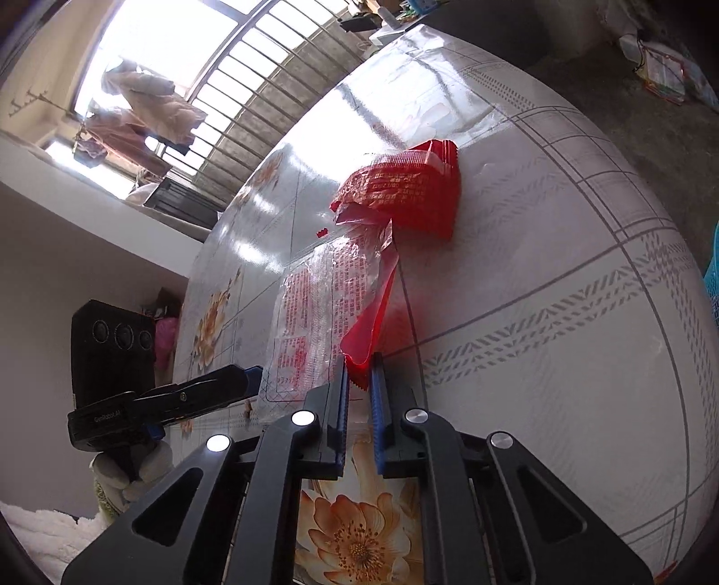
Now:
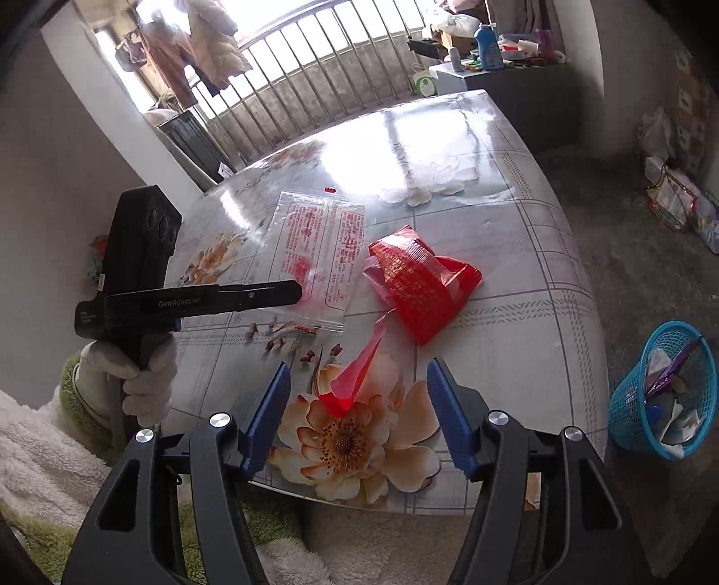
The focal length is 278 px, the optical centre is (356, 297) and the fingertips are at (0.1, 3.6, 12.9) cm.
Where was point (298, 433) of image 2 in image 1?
[310, 535]
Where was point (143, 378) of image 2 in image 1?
[137, 487]
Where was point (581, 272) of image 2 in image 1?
[647, 190]
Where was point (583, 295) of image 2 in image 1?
[668, 230]
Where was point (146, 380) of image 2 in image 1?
[140, 489]
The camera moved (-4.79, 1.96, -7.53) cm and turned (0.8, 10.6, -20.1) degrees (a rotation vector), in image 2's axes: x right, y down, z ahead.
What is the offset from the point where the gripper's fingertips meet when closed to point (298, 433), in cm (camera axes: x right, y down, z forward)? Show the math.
Match in image 1: (310, 535)
Lens distortion: too large to triangulate
Depth ≈ 17.3 cm
Right of the camera ≈ -4.0 cm
Down from the camera ≈ 9.4 cm
From the fingertips = (right, down, depth) - fingertips = (-4.0, 9.4, 17.3) - (0.1, 3.6, 12.9) = (-4.1, 5.8, 4.4) cm
If I closed now, would that point be between the fingertips? no
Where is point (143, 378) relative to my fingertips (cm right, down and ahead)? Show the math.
Match in image 1: (137, 487)
Lens distortion: too large to triangulate
Depth ≈ 15.1 cm
Right of the camera ≈ -15.5 cm
Down from the camera ≈ 5.8 cm
From the fingertips = (right, down, depth) - fingertips = (-15.5, 5.8, 15.1) - (0.1, 3.6, 12.9) = (-15.6, 2.2, 2.2) cm
If I closed now, would that point be between the fingertips? no
